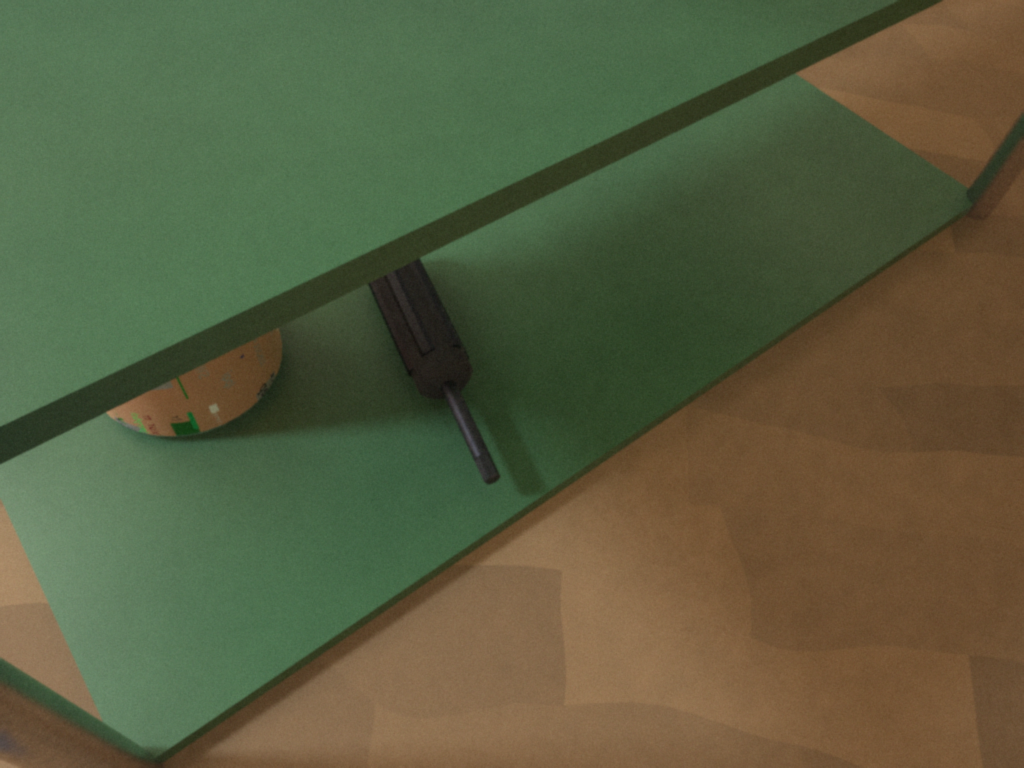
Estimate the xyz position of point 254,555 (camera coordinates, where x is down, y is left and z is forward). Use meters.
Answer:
(0.061, 0.091, 0.284)

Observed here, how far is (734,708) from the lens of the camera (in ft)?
0.888

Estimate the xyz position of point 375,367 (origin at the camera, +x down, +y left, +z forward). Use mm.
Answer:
(-7, 57, 334)

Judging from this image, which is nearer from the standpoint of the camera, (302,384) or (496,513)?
(496,513)

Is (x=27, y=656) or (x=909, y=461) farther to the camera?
(x=909, y=461)

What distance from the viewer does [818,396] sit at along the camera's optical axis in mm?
348

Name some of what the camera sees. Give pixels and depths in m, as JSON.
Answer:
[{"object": "screwdriver", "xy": [431, 349], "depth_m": 0.309}]

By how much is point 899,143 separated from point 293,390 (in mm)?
350

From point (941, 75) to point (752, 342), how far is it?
274 millimetres

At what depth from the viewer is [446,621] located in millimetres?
282

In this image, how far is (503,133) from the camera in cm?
16.8

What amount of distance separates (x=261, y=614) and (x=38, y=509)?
9.4cm

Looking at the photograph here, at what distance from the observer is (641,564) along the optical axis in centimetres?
29.9

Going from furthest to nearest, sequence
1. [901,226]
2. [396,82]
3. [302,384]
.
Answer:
[901,226]
[302,384]
[396,82]

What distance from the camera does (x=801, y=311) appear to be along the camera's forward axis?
365mm

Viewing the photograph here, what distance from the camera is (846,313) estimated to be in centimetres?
37.7

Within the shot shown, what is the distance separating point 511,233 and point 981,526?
0.772 feet

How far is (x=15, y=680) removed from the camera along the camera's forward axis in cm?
16.6
